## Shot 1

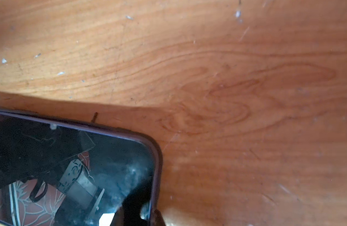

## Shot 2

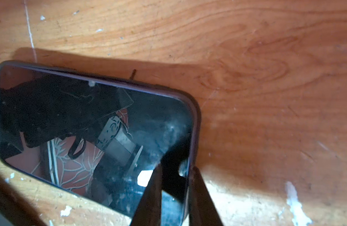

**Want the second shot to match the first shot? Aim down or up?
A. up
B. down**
A. up

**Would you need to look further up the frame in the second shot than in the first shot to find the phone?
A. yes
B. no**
A. yes

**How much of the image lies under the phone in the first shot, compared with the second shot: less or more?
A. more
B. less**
B. less

